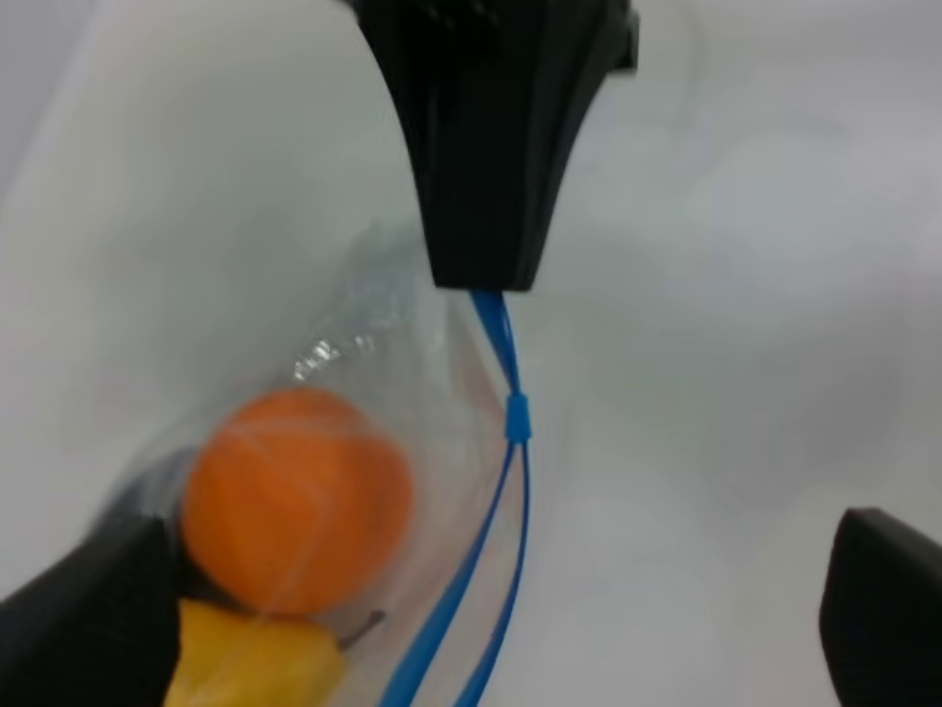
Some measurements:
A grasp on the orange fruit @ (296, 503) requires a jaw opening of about 7.8 centimeters.
